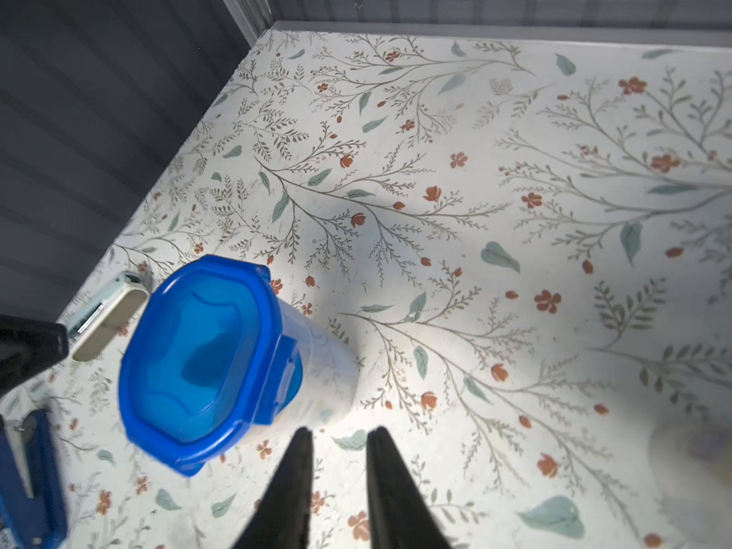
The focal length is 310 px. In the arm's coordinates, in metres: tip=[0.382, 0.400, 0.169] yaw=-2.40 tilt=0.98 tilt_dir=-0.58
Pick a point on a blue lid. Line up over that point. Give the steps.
Blue lid: pixel (210, 363)
Spot straight below the gripper: (417, 441)
Gap right in the picture: about -0.068 m
Gap up in the picture: about 0.030 m
Picture right, in the arm's axes = (cos(yaw), sin(yaw)) = (cos(-2.40), sin(-2.40)) = (-0.737, -0.675)
Picture up, in the arm's axes = (-sin(yaw), cos(yaw)) = (0.675, -0.737)
Move = gap right * picture right + gap up * picture up = -0.068 * (-0.737, -0.675) + 0.030 * (0.675, -0.737) = (0.070, 0.024) m
Goal = tip + move = (0.382, 0.400) + (0.070, 0.024) = (0.452, 0.424) m
Distance to move = sqrt(0.070^2 + 0.024^2) = 0.074 m
Lined up to begin with (within 0.02 m)? 0.074 >= 0.02, so no
